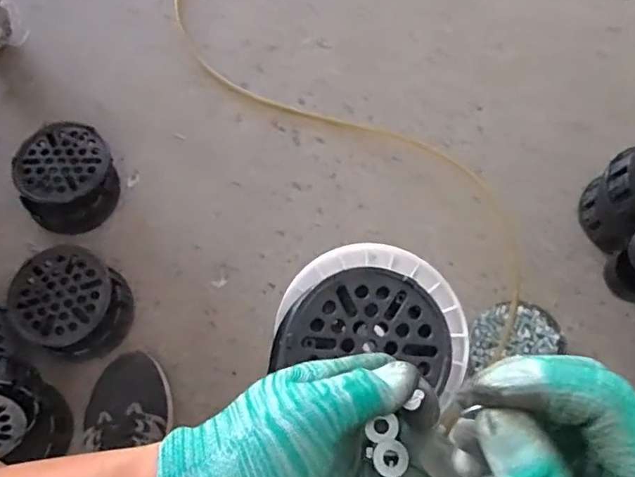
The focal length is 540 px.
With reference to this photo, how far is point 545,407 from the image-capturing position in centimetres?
20.1

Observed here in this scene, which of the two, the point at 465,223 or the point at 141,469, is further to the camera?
the point at 465,223

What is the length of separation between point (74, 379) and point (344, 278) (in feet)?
1.468

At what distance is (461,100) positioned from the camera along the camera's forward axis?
0.851 m

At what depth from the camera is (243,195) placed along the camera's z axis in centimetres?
79.7

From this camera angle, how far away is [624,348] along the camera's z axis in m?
0.734

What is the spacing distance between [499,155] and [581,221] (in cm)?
15.6

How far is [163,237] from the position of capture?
2.496ft

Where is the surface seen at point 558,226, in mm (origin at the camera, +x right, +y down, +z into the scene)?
(360, -18, 803)

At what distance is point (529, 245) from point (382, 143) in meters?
0.266

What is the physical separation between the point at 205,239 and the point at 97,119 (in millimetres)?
277

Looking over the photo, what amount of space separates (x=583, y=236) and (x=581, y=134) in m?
0.166

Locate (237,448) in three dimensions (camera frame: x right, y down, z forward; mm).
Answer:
(-34, 89, 229)

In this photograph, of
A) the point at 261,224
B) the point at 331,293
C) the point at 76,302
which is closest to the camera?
the point at 331,293

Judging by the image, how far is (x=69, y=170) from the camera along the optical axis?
2.486ft

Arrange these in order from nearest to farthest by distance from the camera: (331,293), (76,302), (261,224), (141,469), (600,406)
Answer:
(600,406) < (141,469) < (331,293) < (76,302) < (261,224)

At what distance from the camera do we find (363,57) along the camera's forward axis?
85.4 centimetres

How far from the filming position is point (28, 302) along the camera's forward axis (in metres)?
0.708

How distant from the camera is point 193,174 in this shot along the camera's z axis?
2.621ft

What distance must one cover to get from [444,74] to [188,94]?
0.405 metres

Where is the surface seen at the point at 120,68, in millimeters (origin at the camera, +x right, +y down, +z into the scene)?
(-315, -272, 855)

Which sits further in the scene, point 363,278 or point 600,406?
point 363,278

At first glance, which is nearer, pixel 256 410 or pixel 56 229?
pixel 256 410
